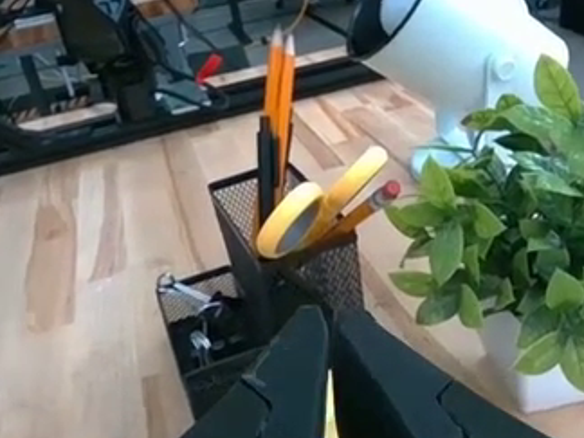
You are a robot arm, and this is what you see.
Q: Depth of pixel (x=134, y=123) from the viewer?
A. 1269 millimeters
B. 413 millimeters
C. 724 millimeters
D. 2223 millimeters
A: C
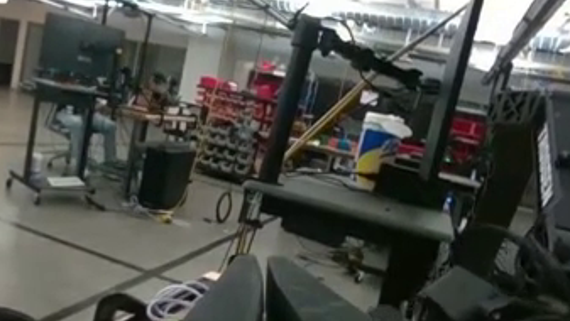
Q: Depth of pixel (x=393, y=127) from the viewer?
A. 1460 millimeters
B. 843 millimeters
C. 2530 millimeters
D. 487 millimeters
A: A
